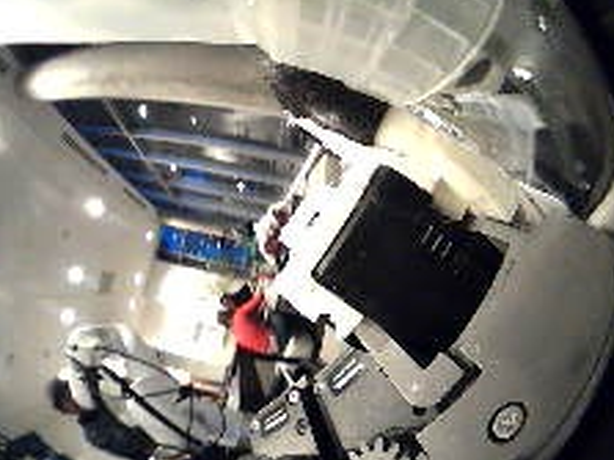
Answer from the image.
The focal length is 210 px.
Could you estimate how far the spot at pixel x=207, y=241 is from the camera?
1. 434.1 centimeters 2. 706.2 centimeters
2
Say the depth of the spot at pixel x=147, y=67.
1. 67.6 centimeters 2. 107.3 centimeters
2
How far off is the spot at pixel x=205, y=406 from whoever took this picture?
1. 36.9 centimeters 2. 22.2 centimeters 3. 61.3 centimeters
1
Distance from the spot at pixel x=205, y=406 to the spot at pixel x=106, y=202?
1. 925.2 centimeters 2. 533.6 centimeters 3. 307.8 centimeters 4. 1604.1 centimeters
2
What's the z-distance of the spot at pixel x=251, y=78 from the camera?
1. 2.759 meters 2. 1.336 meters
2
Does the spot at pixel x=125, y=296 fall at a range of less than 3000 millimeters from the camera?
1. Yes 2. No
2
